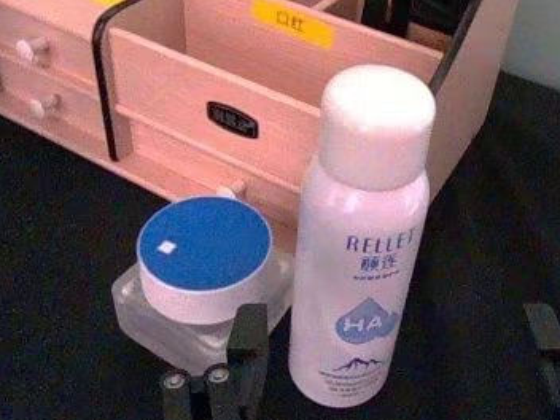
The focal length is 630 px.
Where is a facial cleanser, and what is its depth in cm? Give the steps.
Location: (361, 239)
Opposite edges: (299, 223), (417, 249)
Apparent size = sqrt((417 - 299)**2 + (249 - 223)**2) = 121 px
True size ~ 4.1 cm
Distance = focal length * true size / apparent size = 630 * 4.1 / 121 = 21.3 cm
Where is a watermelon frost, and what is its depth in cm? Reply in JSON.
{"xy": [206, 271], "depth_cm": 24.2}
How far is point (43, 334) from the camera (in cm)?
27.3
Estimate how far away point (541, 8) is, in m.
0.481
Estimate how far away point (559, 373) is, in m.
0.142
